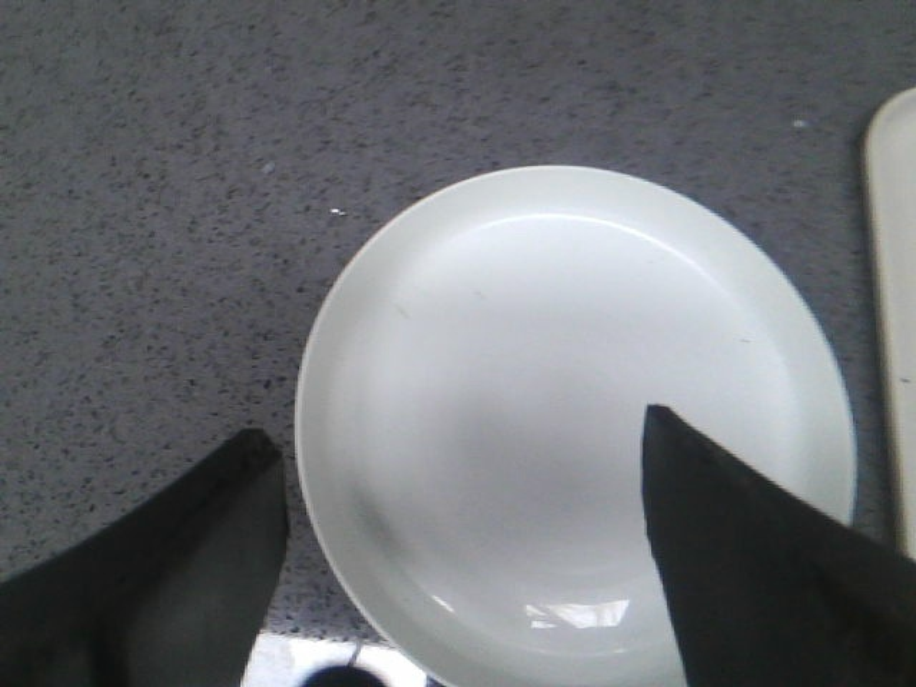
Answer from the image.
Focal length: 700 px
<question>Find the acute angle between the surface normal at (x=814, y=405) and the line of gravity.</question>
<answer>52°</answer>
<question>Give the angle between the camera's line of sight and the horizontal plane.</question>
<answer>75°</answer>
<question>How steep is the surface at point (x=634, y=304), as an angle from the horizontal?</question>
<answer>3°</answer>
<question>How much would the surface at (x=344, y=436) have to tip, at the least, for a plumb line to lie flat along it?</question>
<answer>56°</answer>
